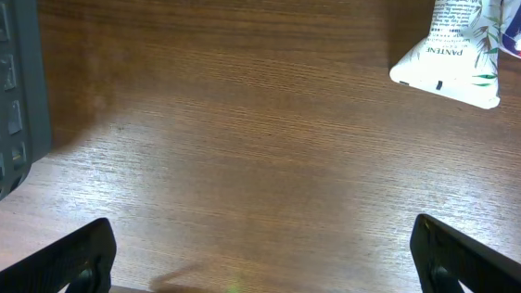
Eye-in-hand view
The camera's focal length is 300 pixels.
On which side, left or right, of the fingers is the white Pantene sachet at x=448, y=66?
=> Right, judging by the image.
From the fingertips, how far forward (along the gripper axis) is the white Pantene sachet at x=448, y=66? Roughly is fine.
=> About 131 mm, forward only.
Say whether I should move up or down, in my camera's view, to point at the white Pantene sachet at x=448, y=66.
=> Up in the wrist-cam view.
